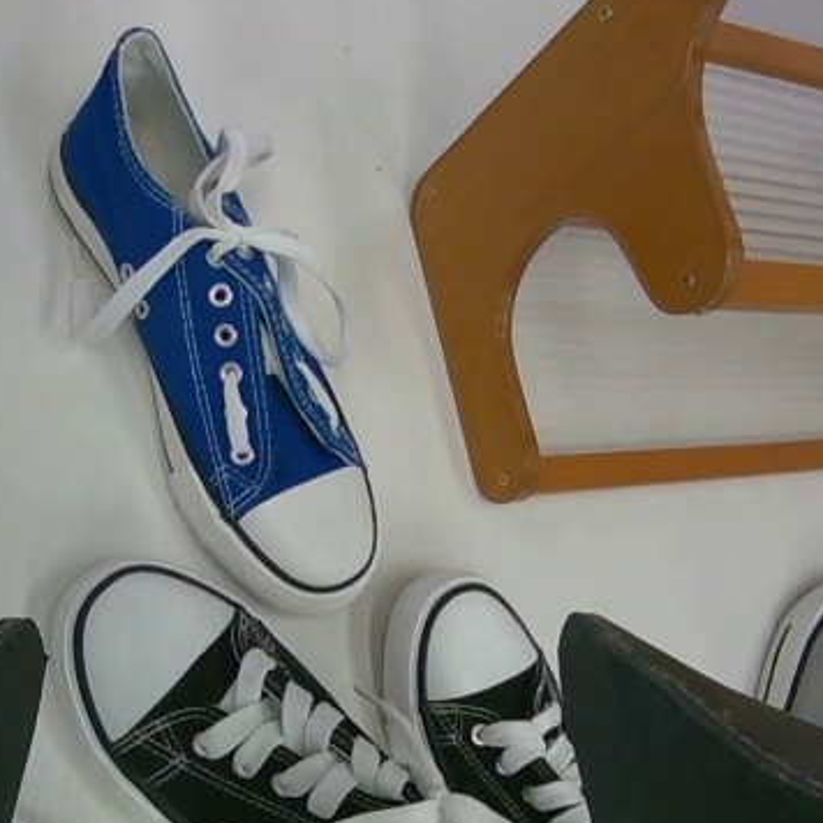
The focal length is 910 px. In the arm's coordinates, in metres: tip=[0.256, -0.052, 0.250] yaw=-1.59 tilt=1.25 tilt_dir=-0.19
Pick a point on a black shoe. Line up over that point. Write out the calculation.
Black shoe: at (236, 759)
Where the gripper would land: (38, 757)
Gap right in the picture: about 0.063 m
Gap up in the picture: about -0.003 m
Picture right, in the arm's axes = (cos(yaw), sin(yaw)) = (cos(-1.59), sin(-1.59)) = (-0.019, -1.000)
Picture up, in the arm's axes = (-sin(yaw), cos(yaw)) = (1.000, -0.019)
Move = gap right * picture right + gap up * picture up = 0.063 * (-0.019, -1.000) + (-0.003) * (1.000, -0.019) = (-0.004, -0.063) m
Goal = tip + move = (0.256, -0.052) + (-0.004, -0.063) = (0.252, -0.115) m
Distance to move = sqrt((-0.004)^2 + (-0.063)^2) = 0.063 m
Lined up to begin with (within 0.02 m)? 0.063 >= 0.02, so no
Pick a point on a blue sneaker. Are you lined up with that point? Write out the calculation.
Blue sneaker: at (271, 488)
Where the gripper would land: (38, 757)
Gap right in the picture: about 0.079 m
Gap up in the picture: about 0.109 m
Picture right, in the arm's axes = (cos(yaw), sin(yaw)) = (cos(-1.59), sin(-1.59)) = (-0.019, -1.000)
Picture up, in the arm's axes = (-sin(yaw), cos(yaw)) = (1.000, -0.019)
Move = gap right * picture right + gap up * picture up = 0.079 * (-0.019, -1.000) + 0.109 * (1.000, -0.019) = (0.107, -0.081) m
Goal = tip + move = (0.256, -0.052) + (0.107, -0.081) = (0.363, -0.133) m
Distance to move = sqrt(0.107^2 + (-0.081)^2) = 0.134 m
Lined up (within 0.02 m)? 0.134 >= 0.02, so no
